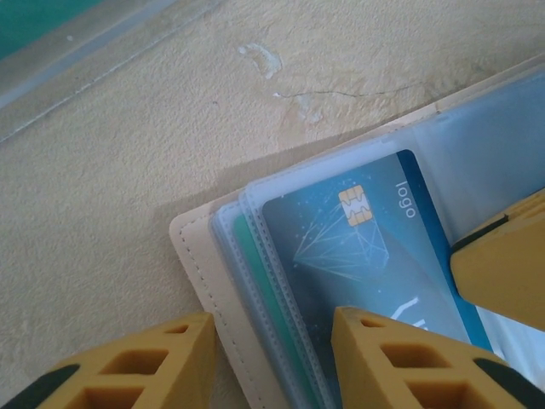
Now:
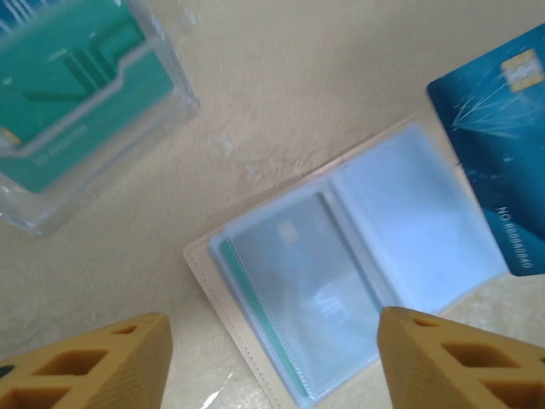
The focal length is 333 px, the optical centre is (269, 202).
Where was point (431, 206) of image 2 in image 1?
out of view
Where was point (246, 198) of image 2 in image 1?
[294, 147]
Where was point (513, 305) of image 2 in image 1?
out of view
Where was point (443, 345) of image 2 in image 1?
on the gripper
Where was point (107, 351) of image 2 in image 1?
on the gripper
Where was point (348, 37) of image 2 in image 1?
out of view
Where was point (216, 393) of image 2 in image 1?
out of view
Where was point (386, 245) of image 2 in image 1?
hidden
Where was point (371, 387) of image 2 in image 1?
out of view
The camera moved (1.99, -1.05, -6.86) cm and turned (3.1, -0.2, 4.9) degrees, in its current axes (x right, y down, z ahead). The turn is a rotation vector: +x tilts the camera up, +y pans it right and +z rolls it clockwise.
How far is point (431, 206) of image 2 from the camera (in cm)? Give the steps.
Same point in image 1: out of view, so can't triangulate
Depth ≈ 19.3 cm
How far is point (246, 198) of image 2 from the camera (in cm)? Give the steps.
Same point in image 1: (294, 147)
Lens distortion: small
Corrected for the turn = (294, 147) rotated by (-3.1, 0.2, -4.9) degrees = (291, 163)
Parallax in x = 291 − 246 = 45 px
Pixels from centre = 291 − 269 = 22 px
Depth = (focal length × move right − pixels from centre × move ahead) / parallax = (333 × 1.99 − 22 × (-6.86)) / 45 = (662.67 − (-150.92)) / 45 = 813.59 / 45 = 18.1 cm
